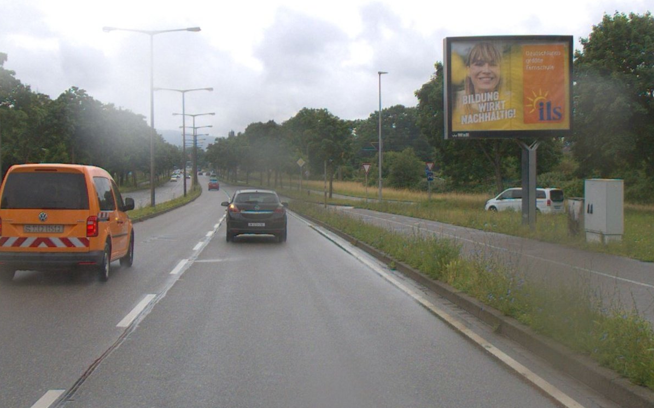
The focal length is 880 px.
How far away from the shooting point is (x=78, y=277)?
1242cm

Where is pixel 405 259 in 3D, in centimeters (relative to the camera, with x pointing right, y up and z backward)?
(148, -100, -1672)

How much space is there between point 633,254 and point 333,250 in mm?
6900

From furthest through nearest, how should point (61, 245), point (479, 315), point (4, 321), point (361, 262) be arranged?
point (361, 262) → point (61, 245) → point (479, 315) → point (4, 321)

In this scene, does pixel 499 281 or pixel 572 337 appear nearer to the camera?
pixel 572 337

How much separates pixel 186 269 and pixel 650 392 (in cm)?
1036

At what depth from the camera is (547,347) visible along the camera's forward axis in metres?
8.21

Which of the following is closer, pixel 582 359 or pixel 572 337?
pixel 582 359

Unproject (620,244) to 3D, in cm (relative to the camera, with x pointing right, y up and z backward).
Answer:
(577, -76, -1763)

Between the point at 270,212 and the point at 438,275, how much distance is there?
406 inches

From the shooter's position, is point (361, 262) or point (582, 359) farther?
point (361, 262)

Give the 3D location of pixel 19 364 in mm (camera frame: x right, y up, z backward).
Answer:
(-2603, -1299, -7407)

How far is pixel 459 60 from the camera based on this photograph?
25786 millimetres

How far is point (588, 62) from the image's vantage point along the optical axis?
5348cm

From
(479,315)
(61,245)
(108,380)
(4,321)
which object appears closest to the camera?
(108,380)

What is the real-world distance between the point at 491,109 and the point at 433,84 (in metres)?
37.0

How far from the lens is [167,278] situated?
1402 centimetres

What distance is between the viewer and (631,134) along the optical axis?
5278 centimetres

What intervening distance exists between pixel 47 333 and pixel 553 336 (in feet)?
16.2

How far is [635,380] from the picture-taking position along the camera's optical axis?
6529mm

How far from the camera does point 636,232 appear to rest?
62.3ft

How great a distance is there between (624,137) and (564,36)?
28937 millimetres

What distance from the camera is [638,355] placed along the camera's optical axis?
6.69 metres
